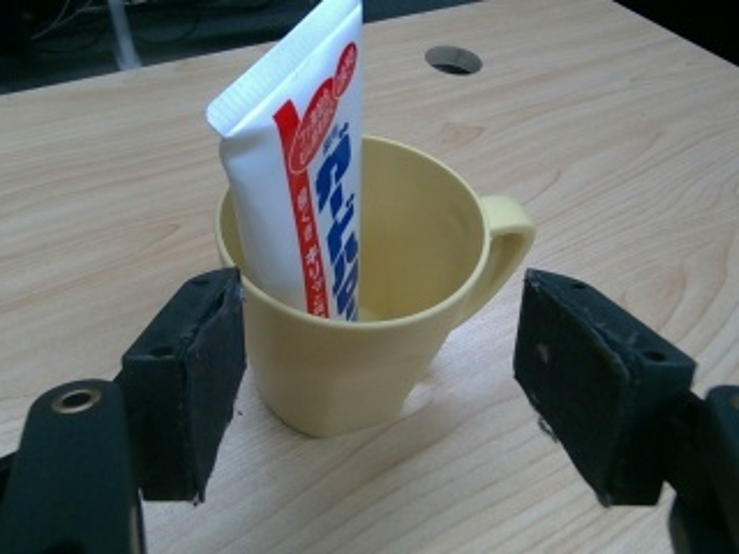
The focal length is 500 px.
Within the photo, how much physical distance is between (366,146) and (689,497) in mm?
147

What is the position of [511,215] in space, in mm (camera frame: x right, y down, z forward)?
(51, -22, 185)

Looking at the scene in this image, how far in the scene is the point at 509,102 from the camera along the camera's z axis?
40.8cm

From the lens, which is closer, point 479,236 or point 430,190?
point 479,236

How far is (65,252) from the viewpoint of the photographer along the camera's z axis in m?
0.26

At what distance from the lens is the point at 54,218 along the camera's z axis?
10.60 inches

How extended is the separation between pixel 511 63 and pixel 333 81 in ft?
1.29

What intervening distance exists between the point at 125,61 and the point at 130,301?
153.8 cm

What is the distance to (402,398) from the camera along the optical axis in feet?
0.69

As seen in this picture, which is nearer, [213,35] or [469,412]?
[469,412]

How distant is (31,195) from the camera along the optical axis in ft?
0.91

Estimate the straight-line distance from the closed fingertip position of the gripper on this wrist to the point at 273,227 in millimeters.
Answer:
31

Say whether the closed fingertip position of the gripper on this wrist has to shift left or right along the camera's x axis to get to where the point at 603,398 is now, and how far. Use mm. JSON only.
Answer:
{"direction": "right", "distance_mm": 33}

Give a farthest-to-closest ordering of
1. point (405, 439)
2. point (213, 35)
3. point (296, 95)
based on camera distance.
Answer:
point (213, 35)
point (405, 439)
point (296, 95)

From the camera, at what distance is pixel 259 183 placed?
104 millimetres

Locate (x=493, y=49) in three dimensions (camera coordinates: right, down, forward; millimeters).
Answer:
(112, -208, 464)

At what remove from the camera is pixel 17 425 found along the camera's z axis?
0.648 ft

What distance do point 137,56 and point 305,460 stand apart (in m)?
1.75

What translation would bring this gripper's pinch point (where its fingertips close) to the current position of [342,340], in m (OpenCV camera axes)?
(-0.009, 0.011, 0.025)

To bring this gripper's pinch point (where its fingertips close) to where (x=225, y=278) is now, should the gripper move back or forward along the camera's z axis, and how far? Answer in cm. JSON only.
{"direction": "back", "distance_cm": 1.9}

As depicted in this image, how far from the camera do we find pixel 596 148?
0.38 meters

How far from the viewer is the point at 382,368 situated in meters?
0.16

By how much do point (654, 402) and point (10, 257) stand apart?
29.0 centimetres

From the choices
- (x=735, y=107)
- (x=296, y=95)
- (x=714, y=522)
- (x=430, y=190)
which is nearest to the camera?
(x=714, y=522)

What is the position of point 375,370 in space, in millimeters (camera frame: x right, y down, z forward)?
(2, 30, 159)

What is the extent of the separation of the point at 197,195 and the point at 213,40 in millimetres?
1671

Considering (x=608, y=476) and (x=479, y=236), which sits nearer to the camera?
(x=608, y=476)
